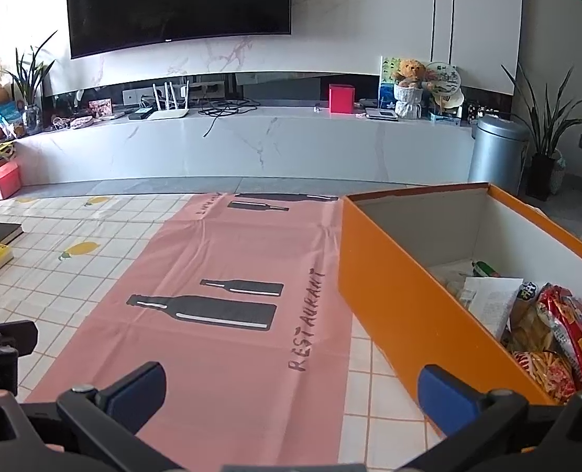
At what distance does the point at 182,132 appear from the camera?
1.774 m

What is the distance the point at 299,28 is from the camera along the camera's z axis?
1.725 m

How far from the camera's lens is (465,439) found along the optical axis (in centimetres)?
6.4

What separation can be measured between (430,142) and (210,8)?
1.213m

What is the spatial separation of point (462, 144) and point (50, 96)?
2321mm

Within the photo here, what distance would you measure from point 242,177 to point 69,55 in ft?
4.205

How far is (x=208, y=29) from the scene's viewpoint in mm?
1677

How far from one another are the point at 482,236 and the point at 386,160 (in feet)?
4.469

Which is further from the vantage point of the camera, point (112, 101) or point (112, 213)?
point (112, 101)

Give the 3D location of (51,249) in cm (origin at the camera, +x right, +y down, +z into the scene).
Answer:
(-36.9, 1.3, 52.5)

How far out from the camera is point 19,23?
1670mm

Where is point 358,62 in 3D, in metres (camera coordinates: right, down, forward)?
(0.326, -0.865, 1.788)

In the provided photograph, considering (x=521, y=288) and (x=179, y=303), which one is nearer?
(x=521, y=288)

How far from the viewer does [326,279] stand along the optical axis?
459 millimetres

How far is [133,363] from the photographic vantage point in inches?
13.24

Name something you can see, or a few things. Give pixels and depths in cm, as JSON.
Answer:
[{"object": "box", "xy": [409, 308], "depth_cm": 29.5}]

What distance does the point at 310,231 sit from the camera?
55.4 centimetres
